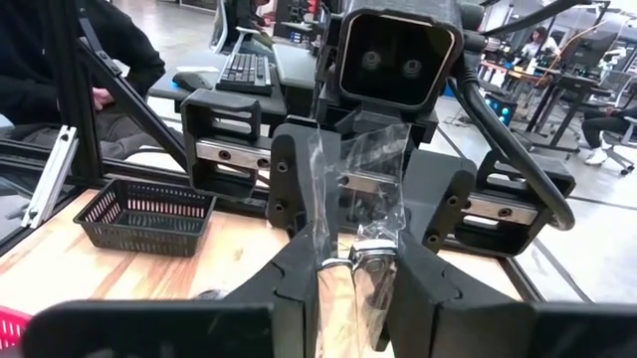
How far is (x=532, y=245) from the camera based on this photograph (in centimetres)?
234.1

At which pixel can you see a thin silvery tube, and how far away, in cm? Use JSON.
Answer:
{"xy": [371, 283], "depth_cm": 8.7}

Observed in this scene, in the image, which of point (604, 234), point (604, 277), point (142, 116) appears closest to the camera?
point (142, 116)

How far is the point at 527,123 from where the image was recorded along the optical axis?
14.463 ft

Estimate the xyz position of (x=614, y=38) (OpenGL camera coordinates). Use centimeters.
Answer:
(341.3, 164.1, -370.1)

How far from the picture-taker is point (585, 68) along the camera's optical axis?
152.96 inches

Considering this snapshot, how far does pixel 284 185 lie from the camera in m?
0.148

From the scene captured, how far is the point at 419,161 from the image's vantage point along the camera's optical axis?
13.5cm

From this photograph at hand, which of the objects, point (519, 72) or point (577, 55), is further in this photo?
point (519, 72)

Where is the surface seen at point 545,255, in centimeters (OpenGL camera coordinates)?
(159.4, -52.3, -224.5)

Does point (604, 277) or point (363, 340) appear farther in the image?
point (604, 277)

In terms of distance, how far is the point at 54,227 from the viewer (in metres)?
0.445

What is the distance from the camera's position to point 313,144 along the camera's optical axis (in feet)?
0.421

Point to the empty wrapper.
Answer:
(347, 170)

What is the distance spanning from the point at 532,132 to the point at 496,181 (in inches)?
199.11

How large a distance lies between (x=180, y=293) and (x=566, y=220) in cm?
39.6

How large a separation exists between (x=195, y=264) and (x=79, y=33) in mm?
342

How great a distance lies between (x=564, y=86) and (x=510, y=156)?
5.003m

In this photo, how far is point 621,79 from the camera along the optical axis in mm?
3916
